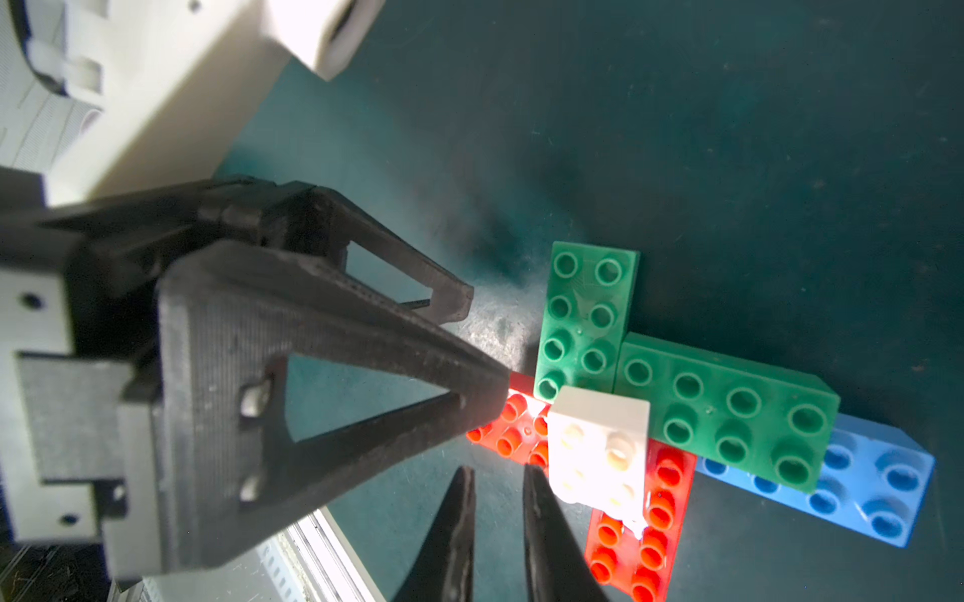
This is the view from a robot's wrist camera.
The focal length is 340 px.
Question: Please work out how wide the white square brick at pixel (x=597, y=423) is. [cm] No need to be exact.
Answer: 3 cm

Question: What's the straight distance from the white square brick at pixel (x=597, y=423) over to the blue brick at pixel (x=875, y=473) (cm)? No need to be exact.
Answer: 9 cm

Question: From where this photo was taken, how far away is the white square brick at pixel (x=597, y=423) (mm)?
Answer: 117 mm

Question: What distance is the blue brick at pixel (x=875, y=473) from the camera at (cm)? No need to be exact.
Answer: 11 cm

